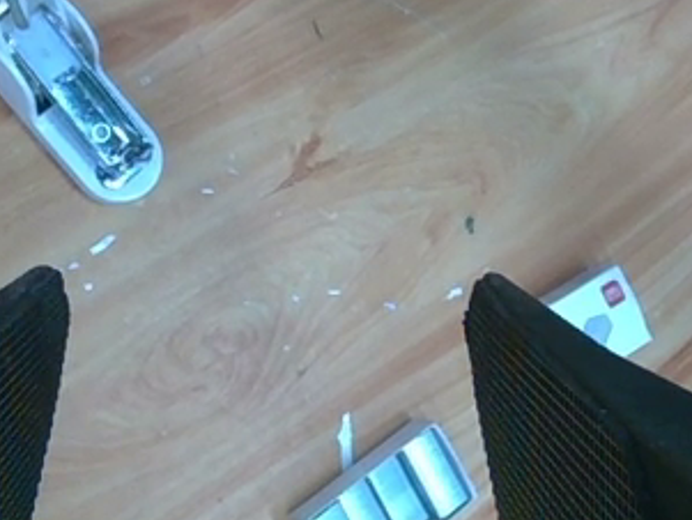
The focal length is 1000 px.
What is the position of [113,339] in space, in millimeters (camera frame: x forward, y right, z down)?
(299, -71, 24)

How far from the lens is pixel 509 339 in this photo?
5.00 inches

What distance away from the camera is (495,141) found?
36.7 cm

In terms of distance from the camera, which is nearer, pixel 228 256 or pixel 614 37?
pixel 228 256

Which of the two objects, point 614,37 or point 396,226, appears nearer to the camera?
point 396,226

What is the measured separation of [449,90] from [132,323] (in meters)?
0.14

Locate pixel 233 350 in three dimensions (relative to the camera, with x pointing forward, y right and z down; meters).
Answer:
(0.316, -0.036, 0.028)

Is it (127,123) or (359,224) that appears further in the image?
(359,224)

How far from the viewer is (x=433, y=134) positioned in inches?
14.01

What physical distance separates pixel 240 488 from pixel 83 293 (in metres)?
0.08

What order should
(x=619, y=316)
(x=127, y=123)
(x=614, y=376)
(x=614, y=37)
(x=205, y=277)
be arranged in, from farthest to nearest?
(x=614, y=37) > (x=619, y=316) > (x=205, y=277) > (x=127, y=123) > (x=614, y=376)

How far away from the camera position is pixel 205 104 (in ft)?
1.04

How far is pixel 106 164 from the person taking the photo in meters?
0.29

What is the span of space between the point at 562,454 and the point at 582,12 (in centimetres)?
31.6

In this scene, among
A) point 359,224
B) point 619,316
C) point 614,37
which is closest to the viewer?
point 359,224

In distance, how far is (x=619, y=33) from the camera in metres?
0.40

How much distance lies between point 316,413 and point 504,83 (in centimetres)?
14.1

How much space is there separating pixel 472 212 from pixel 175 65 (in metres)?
0.12

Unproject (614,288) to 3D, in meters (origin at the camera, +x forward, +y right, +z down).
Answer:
(0.365, 0.095, 0.010)

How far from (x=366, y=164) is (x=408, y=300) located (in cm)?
4.8

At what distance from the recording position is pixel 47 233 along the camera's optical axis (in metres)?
0.29

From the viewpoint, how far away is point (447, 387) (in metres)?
0.35

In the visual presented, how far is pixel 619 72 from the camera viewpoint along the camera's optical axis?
0.40 metres
